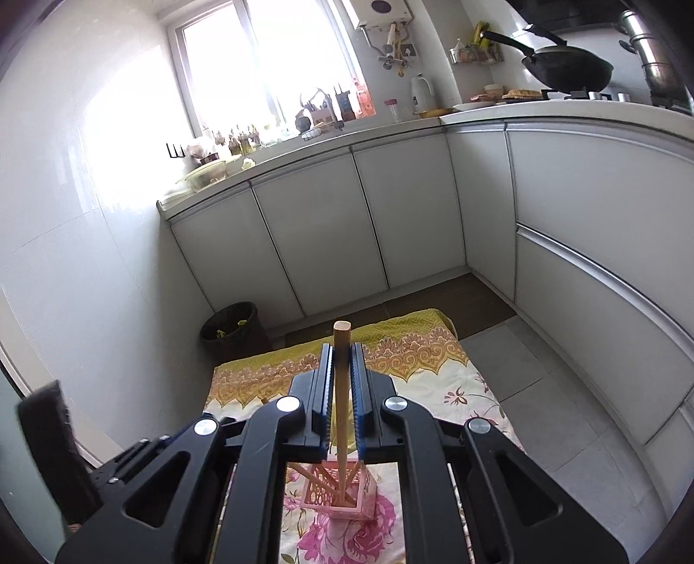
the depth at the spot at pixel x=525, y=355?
About 757 mm
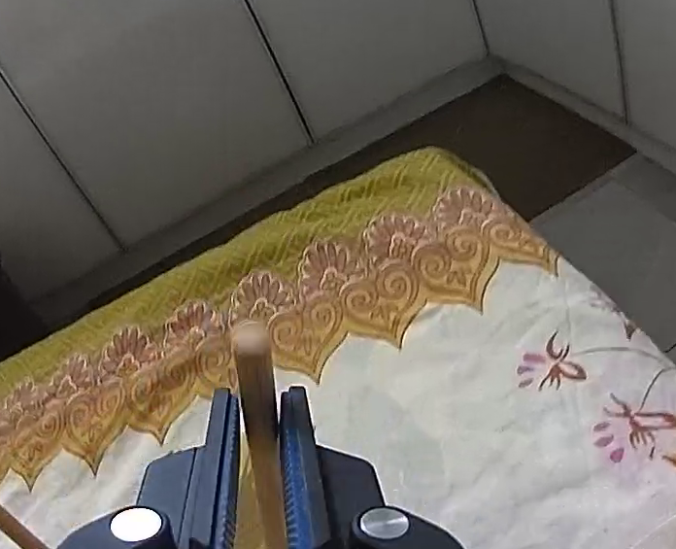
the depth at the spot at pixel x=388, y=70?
About 1082 mm
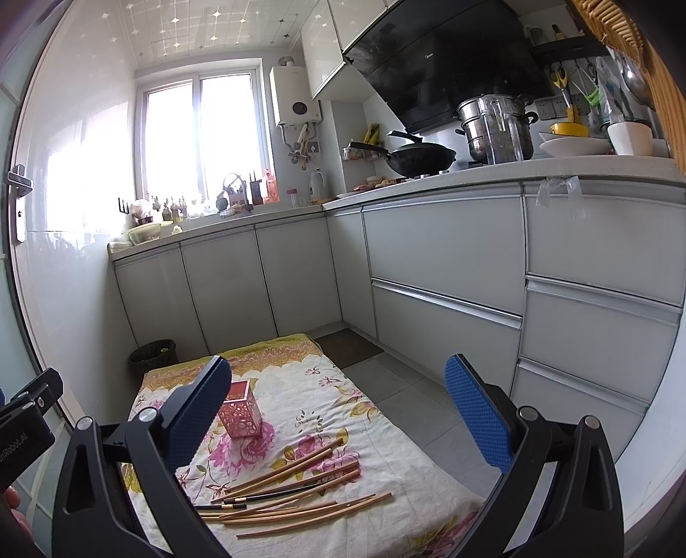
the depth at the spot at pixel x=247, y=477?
About 354 mm
